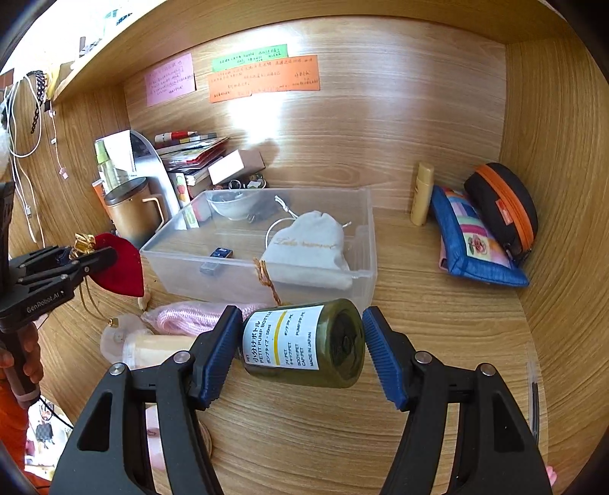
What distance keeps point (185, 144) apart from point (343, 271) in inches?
14.54

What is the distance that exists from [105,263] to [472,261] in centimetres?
37.4

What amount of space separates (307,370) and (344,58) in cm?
39.5

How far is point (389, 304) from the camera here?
0.244 m

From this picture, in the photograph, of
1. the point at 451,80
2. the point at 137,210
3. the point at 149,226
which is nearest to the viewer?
the point at 451,80

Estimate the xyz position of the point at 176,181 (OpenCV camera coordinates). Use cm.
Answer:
(-21.4, -12.3, 35.2)

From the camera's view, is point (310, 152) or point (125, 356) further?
point (310, 152)

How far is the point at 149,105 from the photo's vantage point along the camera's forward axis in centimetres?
36.9

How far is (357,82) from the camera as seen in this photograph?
0.940 ft

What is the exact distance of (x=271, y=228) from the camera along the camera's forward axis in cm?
30.8

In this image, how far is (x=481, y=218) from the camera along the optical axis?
0.250 meters

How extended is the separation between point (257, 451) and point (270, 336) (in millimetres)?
128

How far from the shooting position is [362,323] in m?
0.107

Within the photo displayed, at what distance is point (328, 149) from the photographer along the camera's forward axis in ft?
1.219

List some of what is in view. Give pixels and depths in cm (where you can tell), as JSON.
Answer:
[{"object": "clear rectangular plastic bin", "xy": [358, 274]}, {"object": "white label", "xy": [305, 343], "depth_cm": 8.7}, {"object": "small dark blue card box", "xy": [221, 252]}]

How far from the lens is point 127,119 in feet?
1.286

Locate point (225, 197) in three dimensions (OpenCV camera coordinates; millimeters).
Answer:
(-119, -88, 350)

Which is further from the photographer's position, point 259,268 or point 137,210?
point 137,210
